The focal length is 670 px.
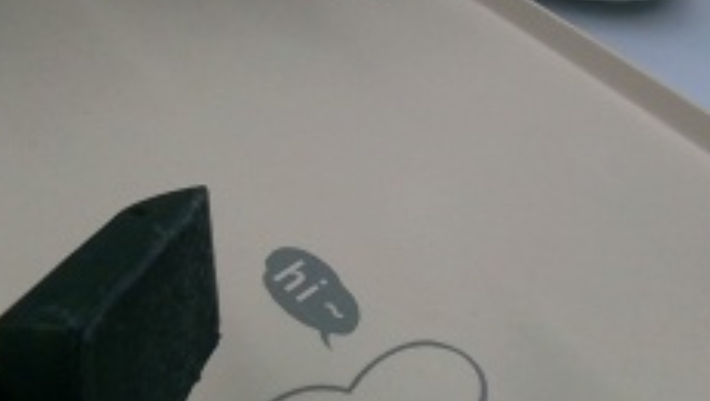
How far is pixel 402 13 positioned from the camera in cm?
30.5

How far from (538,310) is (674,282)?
0.049 meters

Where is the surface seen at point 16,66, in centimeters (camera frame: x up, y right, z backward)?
(4.6, -11.4, -23.8)

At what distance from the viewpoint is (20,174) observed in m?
0.200

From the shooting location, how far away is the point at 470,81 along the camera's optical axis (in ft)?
0.886

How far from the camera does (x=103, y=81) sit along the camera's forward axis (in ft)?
0.779

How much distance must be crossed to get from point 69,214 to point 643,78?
8.74 inches

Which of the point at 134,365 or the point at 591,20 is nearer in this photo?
the point at 134,365

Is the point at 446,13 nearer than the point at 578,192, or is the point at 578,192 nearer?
the point at 578,192

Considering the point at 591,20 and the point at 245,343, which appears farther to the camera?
the point at 591,20

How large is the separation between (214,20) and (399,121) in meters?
0.093

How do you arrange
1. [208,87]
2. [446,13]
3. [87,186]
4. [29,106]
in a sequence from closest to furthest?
[87,186] → [29,106] → [208,87] → [446,13]

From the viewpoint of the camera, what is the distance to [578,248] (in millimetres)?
206

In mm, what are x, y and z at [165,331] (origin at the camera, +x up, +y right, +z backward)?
(-15, -22, -82)

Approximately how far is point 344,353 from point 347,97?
4.40 inches

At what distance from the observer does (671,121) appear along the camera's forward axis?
0.263m

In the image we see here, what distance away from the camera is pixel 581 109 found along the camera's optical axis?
0.870 ft

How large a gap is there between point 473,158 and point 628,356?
3.37 inches

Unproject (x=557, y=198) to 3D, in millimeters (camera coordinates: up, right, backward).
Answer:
(1, 69, -222)

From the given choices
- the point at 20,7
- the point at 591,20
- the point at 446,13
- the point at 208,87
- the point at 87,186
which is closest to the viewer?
the point at 87,186

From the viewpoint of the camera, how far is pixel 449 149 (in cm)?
23.5

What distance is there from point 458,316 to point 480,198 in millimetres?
50

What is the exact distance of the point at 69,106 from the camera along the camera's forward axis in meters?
0.225
